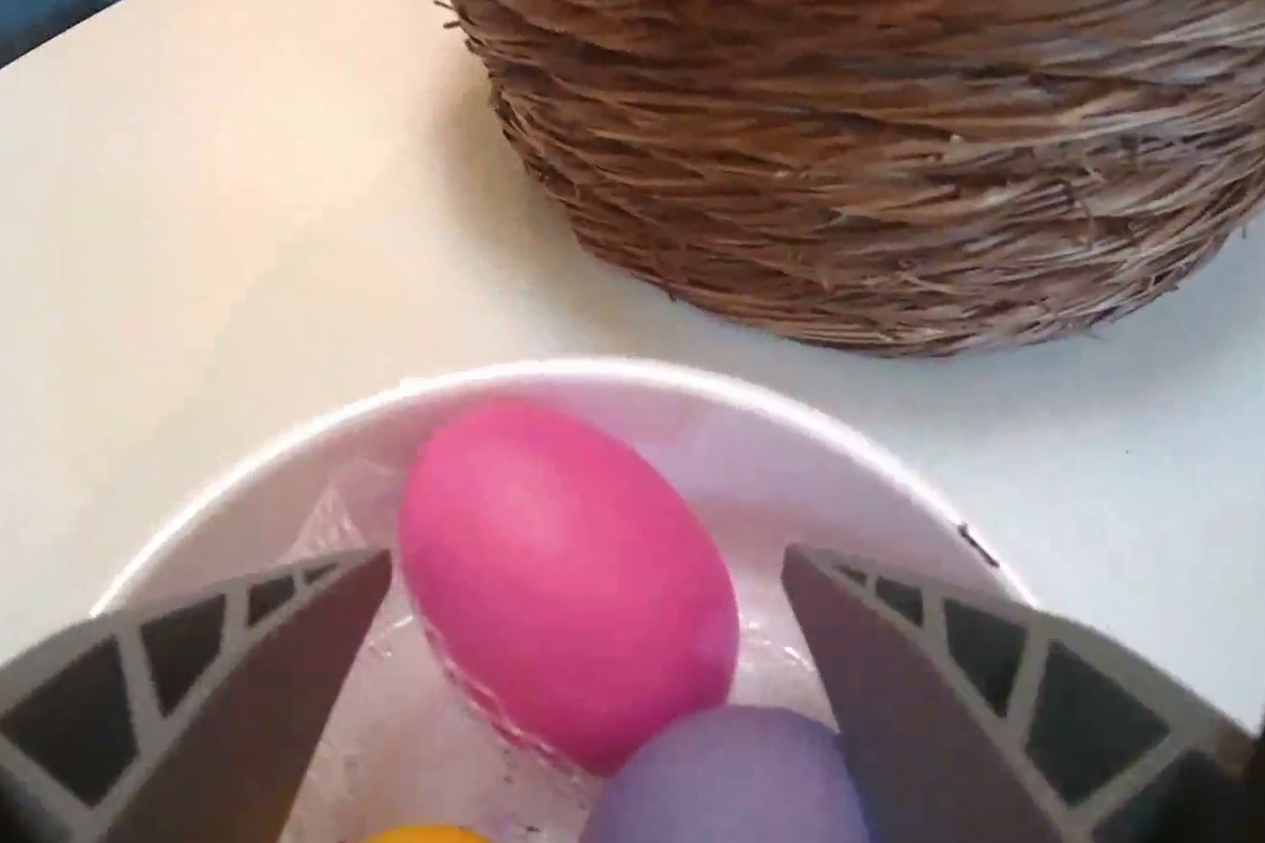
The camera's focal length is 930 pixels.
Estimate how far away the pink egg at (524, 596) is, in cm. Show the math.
Physical size ≈ 3.8 cm
Edges: (446, 670), (658, 471)
Size in the image = √((658 - 446)² + (670 - 471)²) = 291 px
Depth = focal length · physical size / size in the image = 930 · 3.8 / 291 = 12.1 cm
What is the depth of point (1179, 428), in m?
0.191
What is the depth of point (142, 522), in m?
0.184
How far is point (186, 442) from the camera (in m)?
0.196
